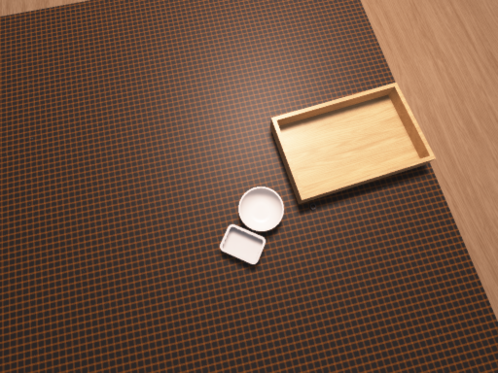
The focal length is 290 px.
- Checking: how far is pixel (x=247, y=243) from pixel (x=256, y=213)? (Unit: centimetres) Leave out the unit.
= 6.7
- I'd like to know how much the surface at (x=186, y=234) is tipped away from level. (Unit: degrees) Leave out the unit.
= 0
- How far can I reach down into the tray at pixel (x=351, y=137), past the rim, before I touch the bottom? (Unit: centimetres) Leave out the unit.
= 3.3
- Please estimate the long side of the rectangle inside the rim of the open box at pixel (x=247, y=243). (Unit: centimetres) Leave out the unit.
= 7.4
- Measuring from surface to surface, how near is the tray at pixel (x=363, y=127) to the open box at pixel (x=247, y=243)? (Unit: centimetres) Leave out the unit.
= 10.8
